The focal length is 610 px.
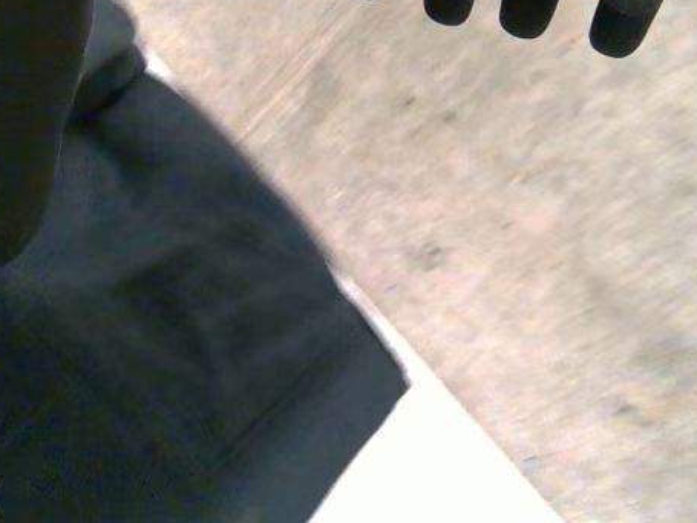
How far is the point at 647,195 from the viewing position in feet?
1.575

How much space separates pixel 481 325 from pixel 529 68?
22.3cm

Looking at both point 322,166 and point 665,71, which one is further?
point 322,166

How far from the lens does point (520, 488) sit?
510mm

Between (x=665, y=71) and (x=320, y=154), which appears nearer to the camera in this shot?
(x=665, y=71)

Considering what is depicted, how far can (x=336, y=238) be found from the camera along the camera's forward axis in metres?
0.568

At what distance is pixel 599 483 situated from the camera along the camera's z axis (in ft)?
1.696

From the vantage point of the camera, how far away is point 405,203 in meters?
0.543

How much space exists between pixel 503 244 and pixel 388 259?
0.103 metres

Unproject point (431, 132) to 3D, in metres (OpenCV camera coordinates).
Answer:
(0.073, -0.114, 0.529)

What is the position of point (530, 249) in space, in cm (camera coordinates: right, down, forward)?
(15.4, -1.1, 51.3)

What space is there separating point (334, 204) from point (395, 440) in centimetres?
23.9

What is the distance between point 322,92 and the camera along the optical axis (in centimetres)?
55.6

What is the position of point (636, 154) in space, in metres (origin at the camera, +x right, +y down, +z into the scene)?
(0.230, -0.086, 0.479)

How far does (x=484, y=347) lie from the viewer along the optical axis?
1.755ft

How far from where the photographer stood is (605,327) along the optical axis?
1.645ft

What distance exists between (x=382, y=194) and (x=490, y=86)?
13.3 cm

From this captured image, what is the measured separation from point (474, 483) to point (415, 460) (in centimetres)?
7.1

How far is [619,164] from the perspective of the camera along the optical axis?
48.4 cm

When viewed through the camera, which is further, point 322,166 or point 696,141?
point 322,166

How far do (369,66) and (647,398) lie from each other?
0.366 m
